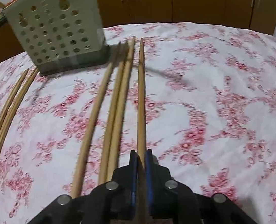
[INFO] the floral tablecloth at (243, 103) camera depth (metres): 0.152
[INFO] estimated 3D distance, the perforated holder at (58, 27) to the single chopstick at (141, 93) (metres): 0.146
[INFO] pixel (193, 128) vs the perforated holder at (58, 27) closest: pixel (193, 128)
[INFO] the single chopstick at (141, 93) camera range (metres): 0.174
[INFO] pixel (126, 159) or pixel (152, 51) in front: pixel (126, 159)
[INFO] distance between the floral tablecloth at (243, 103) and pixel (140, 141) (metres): 0.127
